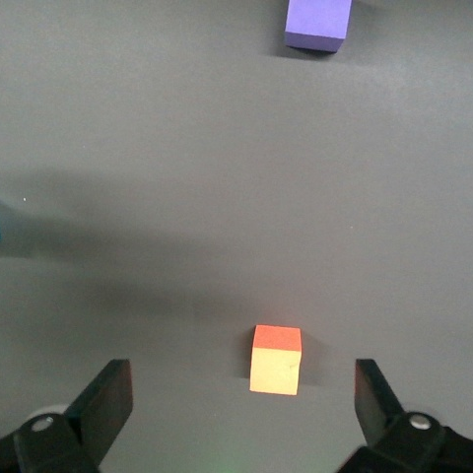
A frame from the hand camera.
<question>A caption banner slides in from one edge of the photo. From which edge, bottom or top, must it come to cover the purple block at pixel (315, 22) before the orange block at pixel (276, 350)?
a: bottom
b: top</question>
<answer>b</answer>
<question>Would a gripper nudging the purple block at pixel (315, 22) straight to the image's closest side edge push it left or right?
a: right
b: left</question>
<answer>a</answer>
